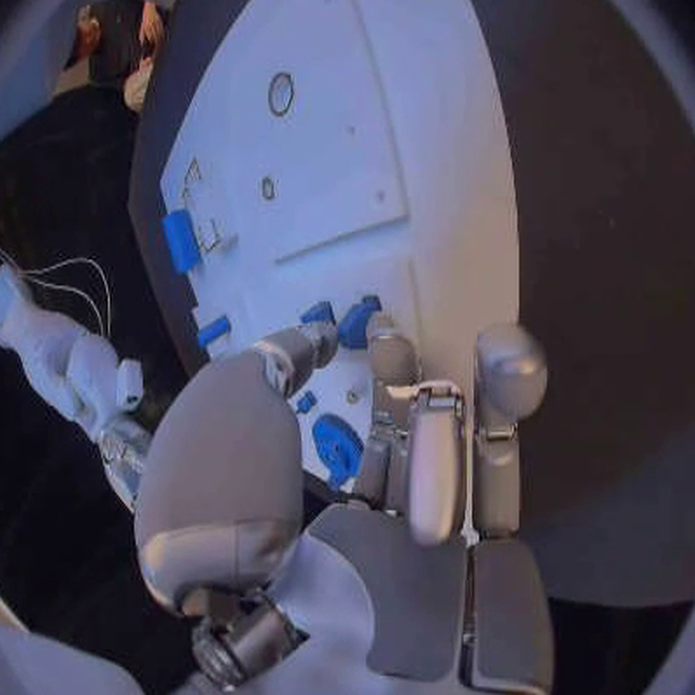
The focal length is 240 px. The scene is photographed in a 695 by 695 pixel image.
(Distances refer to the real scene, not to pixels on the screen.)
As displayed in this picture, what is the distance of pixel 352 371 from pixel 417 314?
6.5 cm

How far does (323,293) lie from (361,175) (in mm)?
67

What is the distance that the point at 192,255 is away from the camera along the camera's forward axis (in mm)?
228

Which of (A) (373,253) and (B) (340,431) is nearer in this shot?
(A) (373,253)

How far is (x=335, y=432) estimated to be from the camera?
20.1cm

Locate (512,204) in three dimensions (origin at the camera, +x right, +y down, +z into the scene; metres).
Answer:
(0.073, -0.052, 0.083)

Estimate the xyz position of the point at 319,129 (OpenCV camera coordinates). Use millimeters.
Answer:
(-14, -96, 108)

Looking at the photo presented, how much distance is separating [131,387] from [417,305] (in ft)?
1.132

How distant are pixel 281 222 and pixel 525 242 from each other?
142 millimetres

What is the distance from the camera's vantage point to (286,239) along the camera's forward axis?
0.495 ft

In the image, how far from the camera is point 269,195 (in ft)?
0.476

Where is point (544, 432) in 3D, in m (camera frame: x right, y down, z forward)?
(0.126, 0.041, 0.115)

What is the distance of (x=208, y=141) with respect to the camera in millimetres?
162

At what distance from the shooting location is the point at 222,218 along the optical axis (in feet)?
0.567

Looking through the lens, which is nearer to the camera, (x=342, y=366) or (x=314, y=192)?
(x=314, y=192)

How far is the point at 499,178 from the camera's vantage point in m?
0.082

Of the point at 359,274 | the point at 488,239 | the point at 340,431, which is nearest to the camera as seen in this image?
the point at 488,239

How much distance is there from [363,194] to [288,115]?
64mm

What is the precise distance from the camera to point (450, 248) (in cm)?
10.6

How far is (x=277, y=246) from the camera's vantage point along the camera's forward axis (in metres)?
0.158

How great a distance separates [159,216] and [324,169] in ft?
1.198

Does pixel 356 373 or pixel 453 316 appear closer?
pixel 453 316

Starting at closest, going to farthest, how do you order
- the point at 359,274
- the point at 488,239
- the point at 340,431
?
1. the point at 488,239
2. the point at 359,274
3. the point at 340,431
